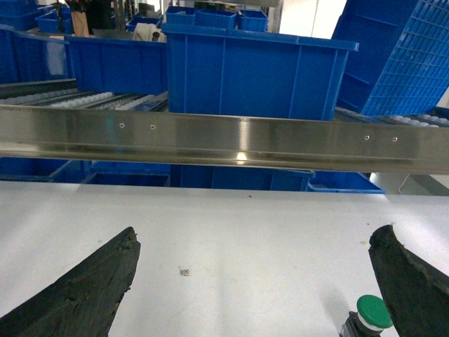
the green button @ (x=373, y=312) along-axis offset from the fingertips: 4.2 in.
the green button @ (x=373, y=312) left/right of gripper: Right.
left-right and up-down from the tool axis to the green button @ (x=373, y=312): Right: 5.8 in, down: 8.3 in.
